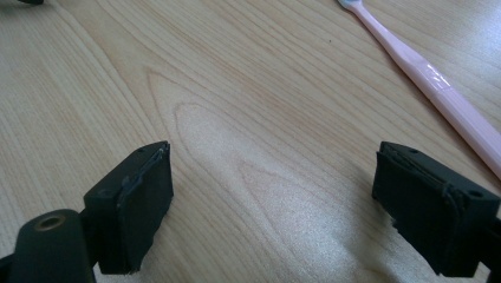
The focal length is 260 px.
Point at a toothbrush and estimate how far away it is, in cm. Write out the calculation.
Position in the image: (431, 83)
Opposite edges: (420, 89), (439, 72)
Span in pixels = sqrt((439 - 420)^2 + (89 - 72)^2) = 25 px
True span: about 1.3 cm
Distance = focal length * true span / span in pixels = 260 * 1.3 / 25 = 13.5 cm
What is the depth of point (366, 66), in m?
0.135
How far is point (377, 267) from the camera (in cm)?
9.0
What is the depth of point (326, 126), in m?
0.118
